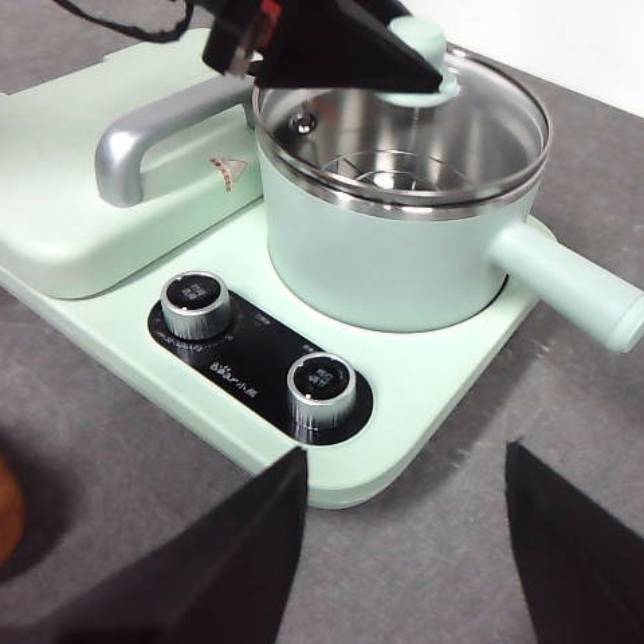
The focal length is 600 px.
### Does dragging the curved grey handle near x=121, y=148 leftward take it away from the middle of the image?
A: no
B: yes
B

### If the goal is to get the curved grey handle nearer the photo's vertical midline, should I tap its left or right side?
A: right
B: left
B

